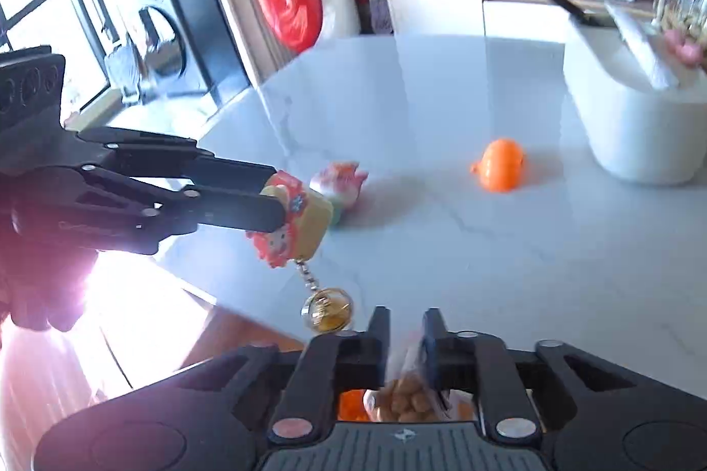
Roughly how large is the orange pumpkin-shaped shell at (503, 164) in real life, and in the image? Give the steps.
Physical span: about 4.8 cm
Opposite edges: (485, 188), (519, 145)
Span in pixels = sqrt((519 - 485)^2 + (188 - 145)^2) = 55 px
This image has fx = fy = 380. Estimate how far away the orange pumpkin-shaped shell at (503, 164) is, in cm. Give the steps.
Distance from the camera = focal length * physical span / span in pixels = 380 * 4.8 / 55 = 33.2 cm
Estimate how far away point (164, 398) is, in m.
0.057
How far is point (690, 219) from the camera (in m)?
0.261
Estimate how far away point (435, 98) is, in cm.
43.6
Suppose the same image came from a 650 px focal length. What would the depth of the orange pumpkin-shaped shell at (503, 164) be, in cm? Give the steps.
Distance from the camera = focal length * physical span / span in pixels = 650 * 4.8 / 55 = 56.7 cm
